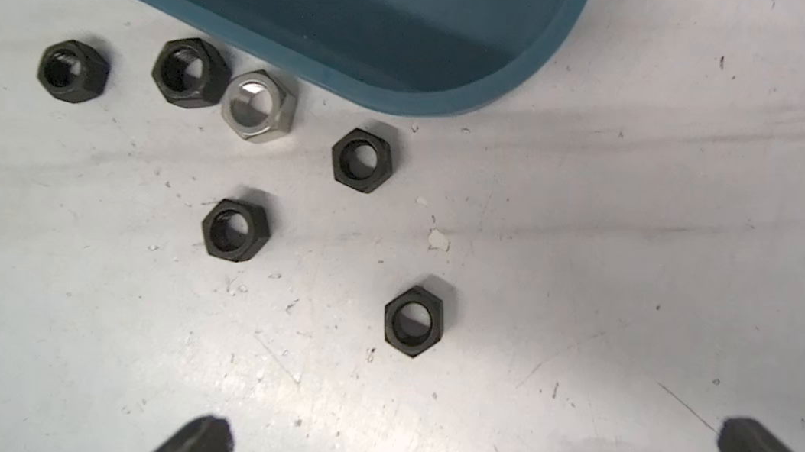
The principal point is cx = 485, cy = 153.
Determine the 3D coordinates of the black nut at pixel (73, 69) in the camera frame, defined as x right, y down, z forward, and express them in inches. -> (-6.7, -1.3, 8.5)
